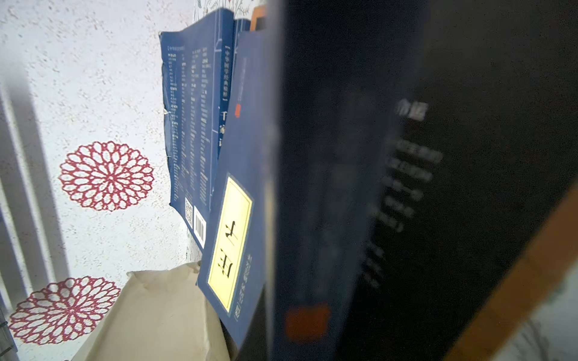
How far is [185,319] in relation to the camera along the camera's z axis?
27.8cm

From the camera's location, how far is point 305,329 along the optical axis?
0.213ft

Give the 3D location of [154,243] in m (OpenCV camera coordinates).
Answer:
(-0.398, 0.189, 0.610)

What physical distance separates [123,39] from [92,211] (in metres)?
0.38

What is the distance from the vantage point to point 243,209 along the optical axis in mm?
117

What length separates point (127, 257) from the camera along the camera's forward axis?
583mm

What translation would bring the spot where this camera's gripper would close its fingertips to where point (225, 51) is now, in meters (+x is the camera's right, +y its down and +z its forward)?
(-0.040, -0.126, 0.036)

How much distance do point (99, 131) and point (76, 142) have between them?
46mm

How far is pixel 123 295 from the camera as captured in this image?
0.31 metres

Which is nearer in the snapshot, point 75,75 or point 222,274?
point 222,274

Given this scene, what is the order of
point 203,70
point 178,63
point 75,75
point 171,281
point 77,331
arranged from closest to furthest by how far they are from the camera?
point 203,70, point 178,63, point 171,281, point 75,75, point 77,331

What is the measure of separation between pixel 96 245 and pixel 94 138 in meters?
0.27

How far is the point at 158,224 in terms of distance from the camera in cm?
59.3

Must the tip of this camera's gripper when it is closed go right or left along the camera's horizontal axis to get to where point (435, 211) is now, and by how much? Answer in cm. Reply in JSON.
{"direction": "right", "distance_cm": 3.9}

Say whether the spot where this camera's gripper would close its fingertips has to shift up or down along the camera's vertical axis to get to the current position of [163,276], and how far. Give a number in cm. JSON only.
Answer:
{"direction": "down", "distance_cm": 11.6}

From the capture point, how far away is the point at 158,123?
50.1cm

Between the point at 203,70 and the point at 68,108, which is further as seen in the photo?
the point at 68,108

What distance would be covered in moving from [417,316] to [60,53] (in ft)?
1.99

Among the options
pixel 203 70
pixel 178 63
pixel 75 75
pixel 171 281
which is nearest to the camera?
pixel 203 70

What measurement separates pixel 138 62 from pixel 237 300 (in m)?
0.52

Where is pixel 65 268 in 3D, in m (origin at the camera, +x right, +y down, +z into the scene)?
(-0.556, 0.214, 0.507)

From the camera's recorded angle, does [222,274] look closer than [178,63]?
Yes

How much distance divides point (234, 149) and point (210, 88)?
5.2 cm

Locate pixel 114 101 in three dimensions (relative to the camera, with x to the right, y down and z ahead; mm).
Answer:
(-376, -154, 439)

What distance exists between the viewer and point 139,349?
245 mm

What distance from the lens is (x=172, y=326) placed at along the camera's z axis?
272 mm

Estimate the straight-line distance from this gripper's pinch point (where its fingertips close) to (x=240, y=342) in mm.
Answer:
57
